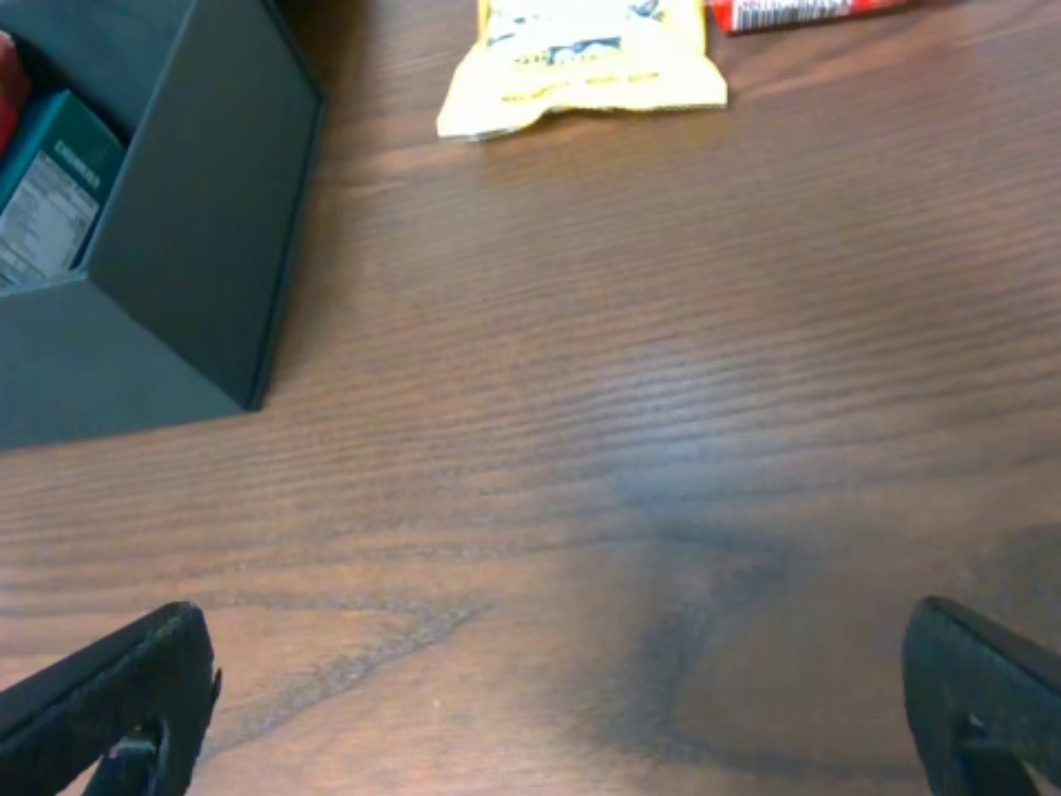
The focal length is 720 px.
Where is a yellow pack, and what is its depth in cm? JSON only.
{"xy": [569, 54], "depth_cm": 27.6}
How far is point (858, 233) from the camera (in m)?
0.230
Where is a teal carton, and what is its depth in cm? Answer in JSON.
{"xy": [18, 246], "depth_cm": 29.3}
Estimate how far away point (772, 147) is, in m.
0.257
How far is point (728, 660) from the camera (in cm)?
17.6
